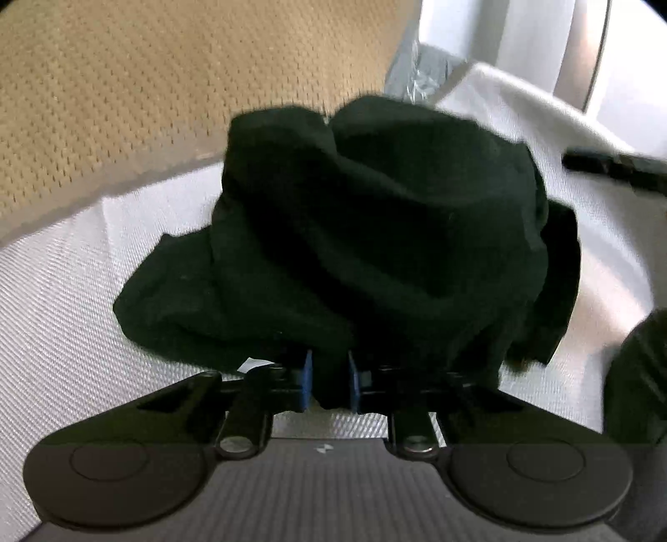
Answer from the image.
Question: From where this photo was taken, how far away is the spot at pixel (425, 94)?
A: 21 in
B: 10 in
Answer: A

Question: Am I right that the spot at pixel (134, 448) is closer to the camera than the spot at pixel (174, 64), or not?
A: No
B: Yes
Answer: B

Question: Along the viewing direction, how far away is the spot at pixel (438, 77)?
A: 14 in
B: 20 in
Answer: B

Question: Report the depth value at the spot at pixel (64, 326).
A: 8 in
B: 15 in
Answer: A

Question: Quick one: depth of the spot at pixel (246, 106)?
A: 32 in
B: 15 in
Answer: B

